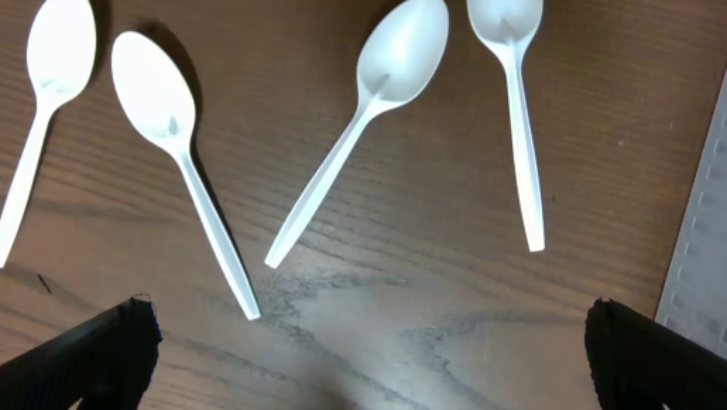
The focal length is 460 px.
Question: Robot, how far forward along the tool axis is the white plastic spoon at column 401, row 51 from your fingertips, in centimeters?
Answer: 16.1

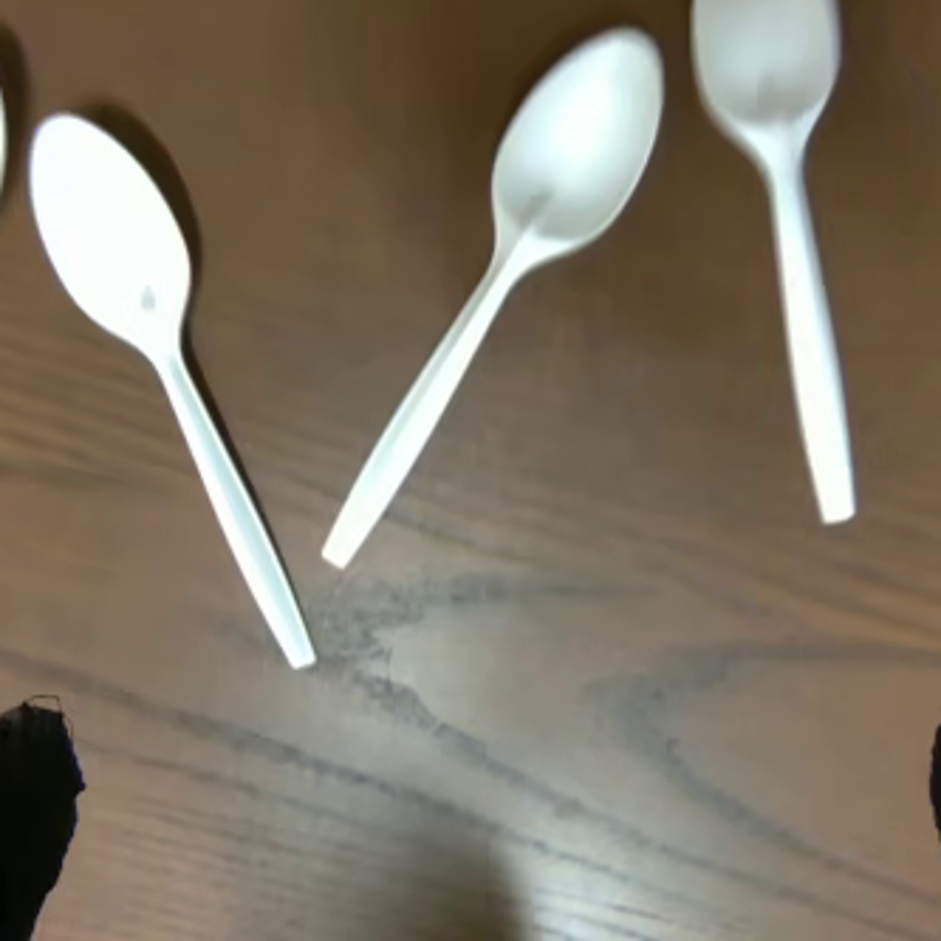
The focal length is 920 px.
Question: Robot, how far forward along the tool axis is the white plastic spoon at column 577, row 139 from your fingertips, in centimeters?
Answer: 18.4

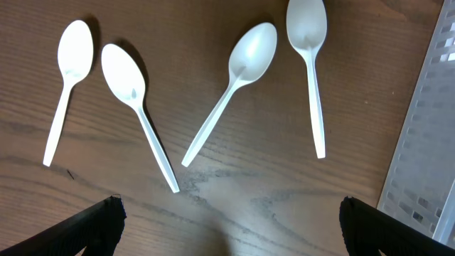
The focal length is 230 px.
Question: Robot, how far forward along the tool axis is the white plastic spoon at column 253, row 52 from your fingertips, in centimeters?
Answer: 16.0

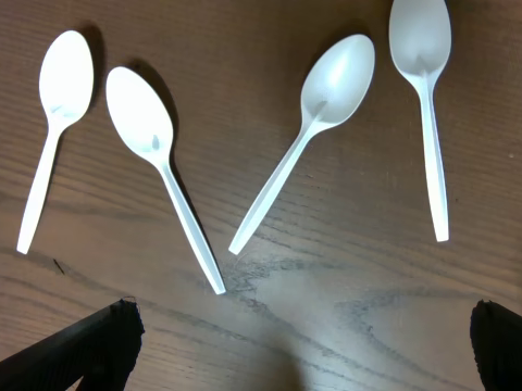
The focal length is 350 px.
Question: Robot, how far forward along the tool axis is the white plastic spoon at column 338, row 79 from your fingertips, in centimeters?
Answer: 15.9

